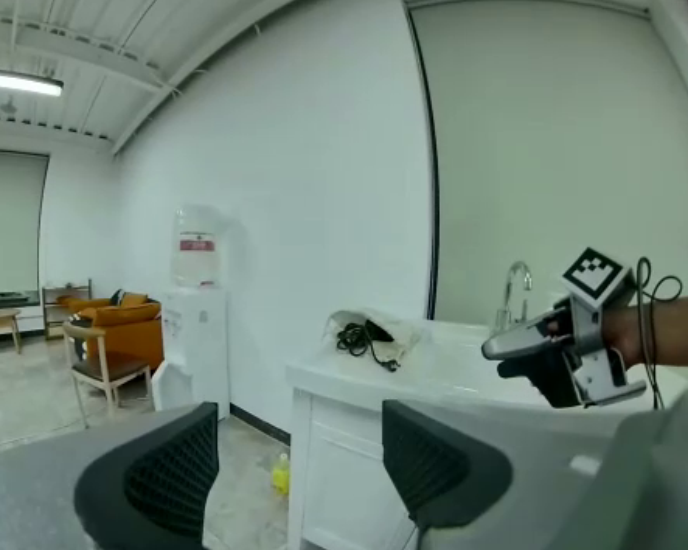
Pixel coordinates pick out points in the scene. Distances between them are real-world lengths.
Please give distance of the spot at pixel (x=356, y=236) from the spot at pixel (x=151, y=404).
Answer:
168.5 centimetres.
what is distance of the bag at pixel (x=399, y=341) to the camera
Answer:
59.9 centimetres.
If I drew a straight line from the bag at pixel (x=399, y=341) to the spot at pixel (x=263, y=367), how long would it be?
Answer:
85.7 centimetres.
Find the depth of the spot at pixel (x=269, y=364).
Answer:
113.0 centimetres.
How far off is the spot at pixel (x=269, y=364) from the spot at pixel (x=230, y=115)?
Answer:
163.7 centimetres.
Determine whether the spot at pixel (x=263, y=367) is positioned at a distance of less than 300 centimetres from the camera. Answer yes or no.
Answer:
Yes.
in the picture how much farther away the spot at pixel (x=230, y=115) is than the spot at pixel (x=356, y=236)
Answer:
37.1 centimetres.
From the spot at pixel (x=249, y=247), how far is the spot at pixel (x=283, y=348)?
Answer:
57.3 centimetres.
